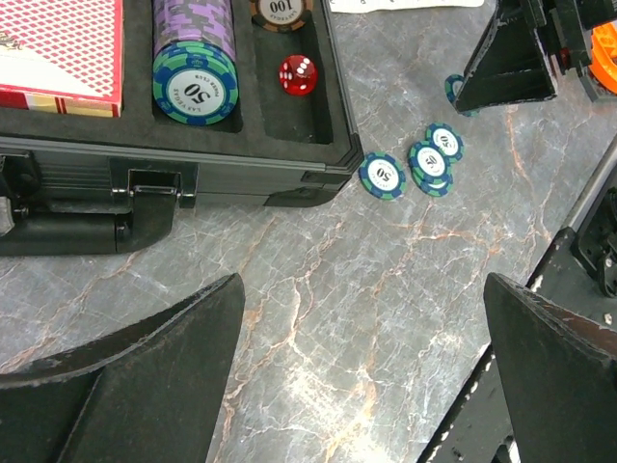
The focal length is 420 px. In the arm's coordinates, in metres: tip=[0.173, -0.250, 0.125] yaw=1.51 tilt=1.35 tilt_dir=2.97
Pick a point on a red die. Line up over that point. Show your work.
Red die: at (298, 69)
Spot straight below the gripper: (279, 341)
Error right in the image ≈ -0.018 m, ignoring height (the point only appears right of the landing spot because of the viewpoint)
Error up in the image ≈ 0.149 m
Image right, in the arm's axes = (cos(yaw), sin(yaw)) = (cos(1.51), sin(1.51)) = (0.061, 0.998)
Image up, in the arm's axes = (-sin(yaw), cos(yaw)) = (-0.998, 0.061)
Move = error right · image right + error up · image up = -0.018 · (0.061, 0.998) + 0.149 · (-0.998, 0.061) = (-0.150, -0.009) m
New position = tip + move = (0.173, -0.250) + (-0.150, -0.009) = (0.023, -0.259) m
Distance to move = √((-0.150)² + (-0.009)²) = 0.150 m
Lined up before moving (within 0.02 m)? 0.150 ≥ 0.02, so no
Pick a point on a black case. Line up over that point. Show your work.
Black case: at (93, 176)
Spot straight below the gripper: (279, 341)
Error right in the image ≈ -0.103 m
Error up in the image ≈ 0.056 m
Image right, in the arm's axes = (cos(yaw), sin(yaw)) = (cos(1.51), sin(1.51)) = (0.061, 0.998)
Image up, in the arm's axes = (-sin(yaw), cos(yaw)) = (-0.998, 0.061)
Move = error right · image right + error up · image up = -0.103 · (0.061, 0.998) + 0.056 · (-0.998, 0.061) = (-0.062, -0.099) m
New position = tip + move = (0.173, -0.250) + (-0.062, -0.099) = (0.111, -0.349) m
Distance to move = √((-0.062)² + (-0.099)²) = 0.117 m
Lined up before moving (within 0.02 m)? 0.117 ≥ 0.02, so no
